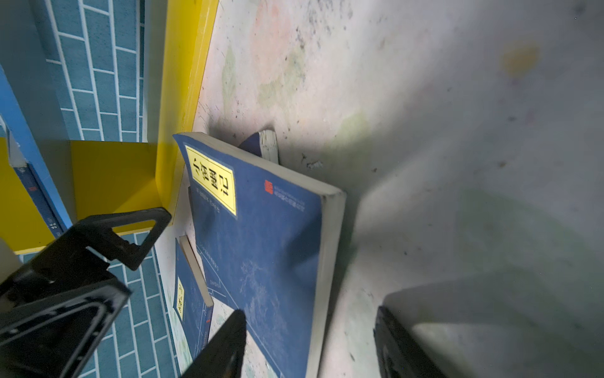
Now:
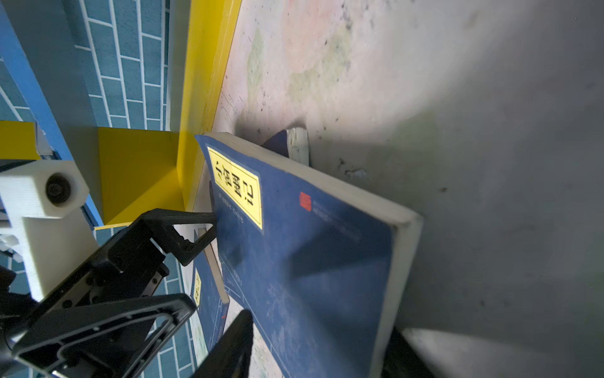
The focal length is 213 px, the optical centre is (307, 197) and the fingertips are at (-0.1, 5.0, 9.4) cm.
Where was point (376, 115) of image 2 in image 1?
[326, 116]
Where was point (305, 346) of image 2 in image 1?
[271, 307]
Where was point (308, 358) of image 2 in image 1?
[273, 317]
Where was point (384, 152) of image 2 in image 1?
[333, 145]
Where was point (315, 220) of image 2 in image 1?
[276, 201]
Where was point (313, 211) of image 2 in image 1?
[274, 193]
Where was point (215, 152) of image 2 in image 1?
[193, 150]
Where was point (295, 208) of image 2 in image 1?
[262, 193]
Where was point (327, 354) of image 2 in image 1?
[286, 306]
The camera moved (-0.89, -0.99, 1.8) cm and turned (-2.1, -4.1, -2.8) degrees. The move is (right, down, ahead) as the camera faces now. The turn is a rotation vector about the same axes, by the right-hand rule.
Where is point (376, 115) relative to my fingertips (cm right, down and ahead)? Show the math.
Same point in image 1: (326, 116)
Lens distortion: small
With the camera's turn undone = (326, 116) rotated by (2.1, 4.1, 2.8) degrees = (346, 108)
Shift in x = 346 - 376 = -30 px
Pixels from centre = 346 - 307 = 39 px
Depth = (focal length × move right - pixels from centre × move ahead) / shift = (213 × (-0.89) - 39 × 1.8) / (-30) = (-189.57 - 70.2) / (-30) = -259.77 / (-30) = 8.7 cm
Right of the camera ≈ 2.8 cm
Down from the camera ≈ -3.1 cm
Offset = (right, down, depth) - fingertips = (2.8, -3.1, 8.7) - (-0.1, 5.0, 9.4) = (2.9, -8.1, -0.7) cm
Would the fingertips close on that exact spot? no
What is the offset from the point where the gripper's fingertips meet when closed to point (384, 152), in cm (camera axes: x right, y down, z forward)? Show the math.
Same point in image 1: (333, 145)
Lens distortion: small
With the camera's turn undone = (333, 145) rotated by (2.1, 4.1, 2.8) degrees = (352, 138)
Shift in x = 352 - 384 = -32 px
Pixels from centre = 352 - 307 = 45 px
Depth = (focal length × move right - pixels from centre × move ahead) / shift = (213 × (-0.89) - 45 × 1.8) / (-32) = (-189.57 - 81) / (-32) = -270.57 / (-32) = 8.5 cm
Right of the camera = (x - centre x) × depth / focal length = (384 - 307) × 8.5 / 213 = 3.1 cm
Down from the camera = (y - centre y) × depth / focal length = (152 - 197) × 8.5 / 213 = -1.8 cm
Offset = (right, down, depth) - fingertips = (3.1, -1.8, 8.5) - (-0.1, 5.0, 9.4) = (3.2, -6.8, -0.9) cm
Would the fingertips close on that exact spot? no
